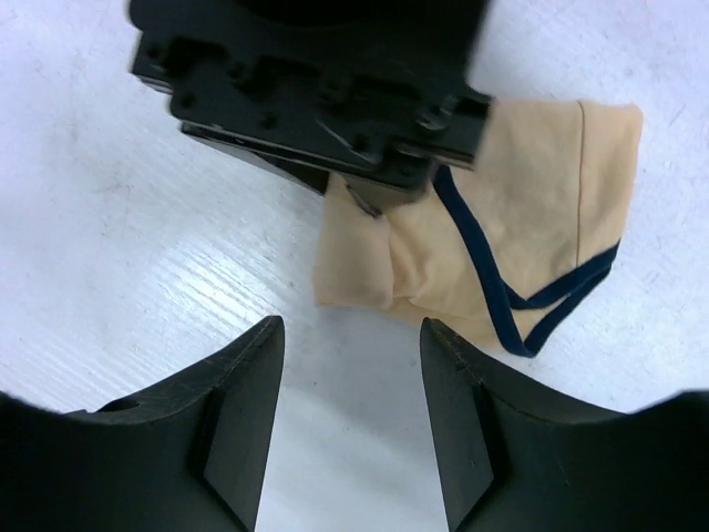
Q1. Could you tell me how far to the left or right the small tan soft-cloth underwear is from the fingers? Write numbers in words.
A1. eighty-seven millimetres to the right

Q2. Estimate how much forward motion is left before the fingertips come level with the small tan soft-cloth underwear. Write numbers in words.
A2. sixty-three millimetres

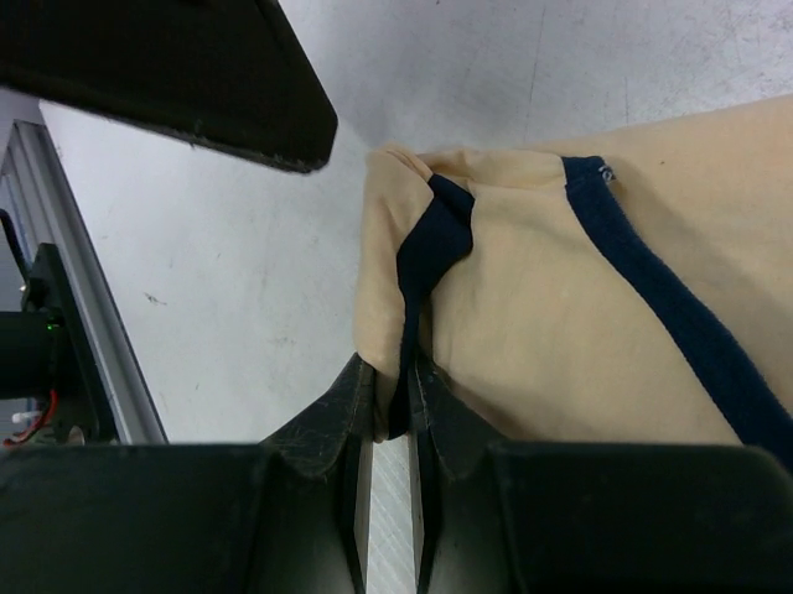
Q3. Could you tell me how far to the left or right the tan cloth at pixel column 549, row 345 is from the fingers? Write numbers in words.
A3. forty-two millimetres to the right

